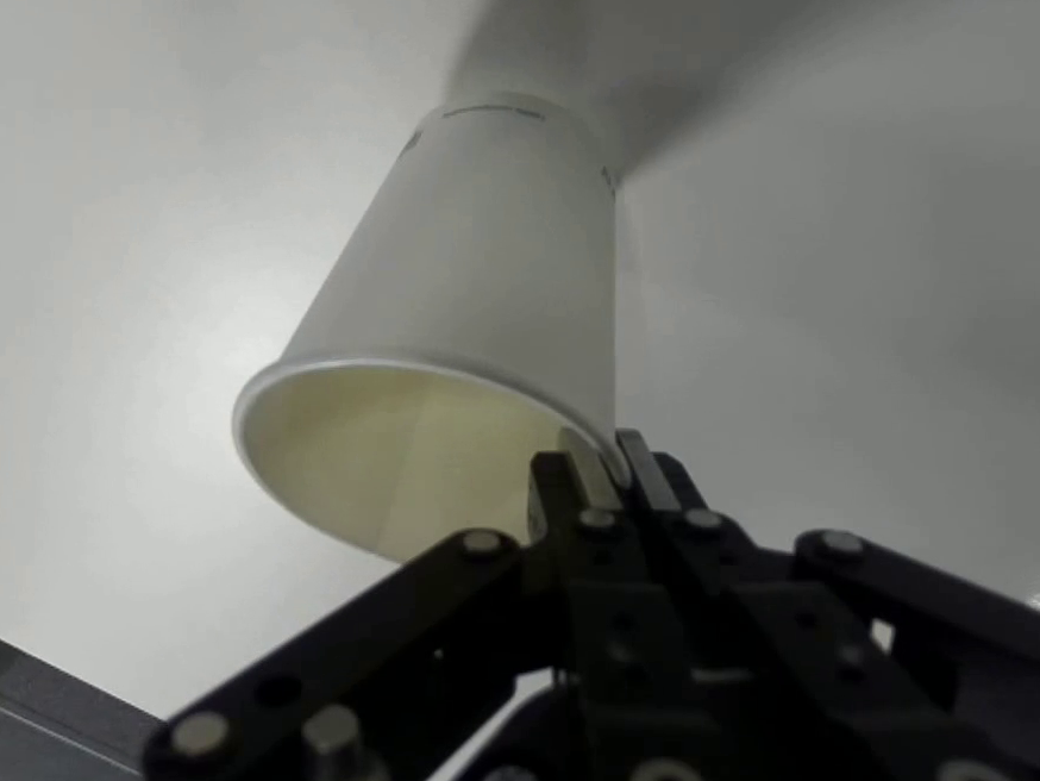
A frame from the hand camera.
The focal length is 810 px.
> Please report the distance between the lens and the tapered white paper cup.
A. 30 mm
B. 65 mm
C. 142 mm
C
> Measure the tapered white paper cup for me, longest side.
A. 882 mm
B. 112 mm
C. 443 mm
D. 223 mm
B
